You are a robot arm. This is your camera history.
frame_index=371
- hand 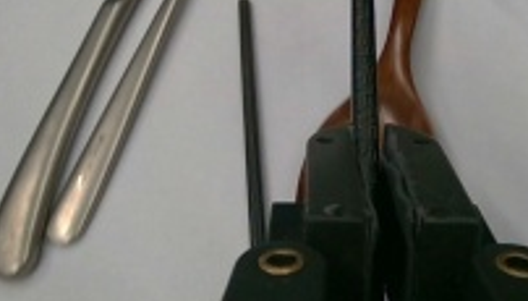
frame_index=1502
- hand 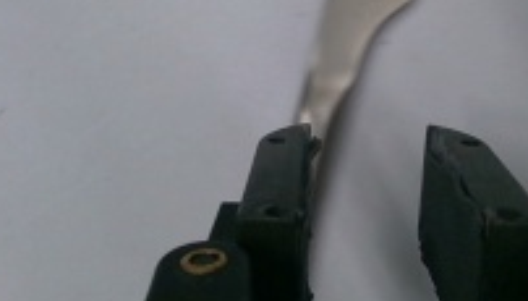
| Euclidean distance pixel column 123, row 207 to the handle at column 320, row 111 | 2.2 inches. |
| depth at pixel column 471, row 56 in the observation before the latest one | 7.5 inches. |
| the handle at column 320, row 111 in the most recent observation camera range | 5.5 inches. |
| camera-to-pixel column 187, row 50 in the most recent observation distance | 5.9 inches. |
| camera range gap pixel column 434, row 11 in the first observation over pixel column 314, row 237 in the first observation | 5.1 inches. |
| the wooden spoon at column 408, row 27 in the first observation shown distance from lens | 7.5 inches. |
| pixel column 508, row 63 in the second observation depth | 5.1 inches. |
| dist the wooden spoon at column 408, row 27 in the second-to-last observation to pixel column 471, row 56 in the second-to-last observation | 0.9 inches. |
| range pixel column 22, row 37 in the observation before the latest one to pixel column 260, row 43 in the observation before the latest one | 3.9 inches. |
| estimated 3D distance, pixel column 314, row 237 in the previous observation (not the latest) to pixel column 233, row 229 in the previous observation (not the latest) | 4.2 inches. |
